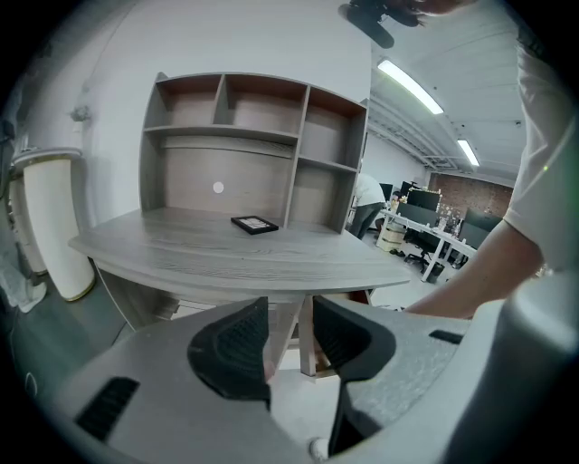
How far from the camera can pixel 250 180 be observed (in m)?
0.570

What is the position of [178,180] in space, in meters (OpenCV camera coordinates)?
(-0.513, -0.232, 0.505)

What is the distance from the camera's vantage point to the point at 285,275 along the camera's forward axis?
0.258 m

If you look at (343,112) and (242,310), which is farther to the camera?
(343,112)

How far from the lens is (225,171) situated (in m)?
0.536

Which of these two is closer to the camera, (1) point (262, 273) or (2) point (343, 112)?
(1) point (262, 273)

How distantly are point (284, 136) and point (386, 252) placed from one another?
9.976 ft

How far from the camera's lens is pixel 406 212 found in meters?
2.023

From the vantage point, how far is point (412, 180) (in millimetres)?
3416

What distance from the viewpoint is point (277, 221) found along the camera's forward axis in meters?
0.593

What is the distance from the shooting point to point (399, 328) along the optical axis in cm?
4.5

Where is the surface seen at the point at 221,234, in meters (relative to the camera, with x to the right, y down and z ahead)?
(-0.207, 0.009, 0.383)

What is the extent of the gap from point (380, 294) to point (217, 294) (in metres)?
1.788

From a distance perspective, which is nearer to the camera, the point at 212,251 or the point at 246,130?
the point at 212,251

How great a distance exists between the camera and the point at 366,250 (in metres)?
0.447

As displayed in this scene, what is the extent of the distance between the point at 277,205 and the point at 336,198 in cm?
28.7

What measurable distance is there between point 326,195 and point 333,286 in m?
0.495
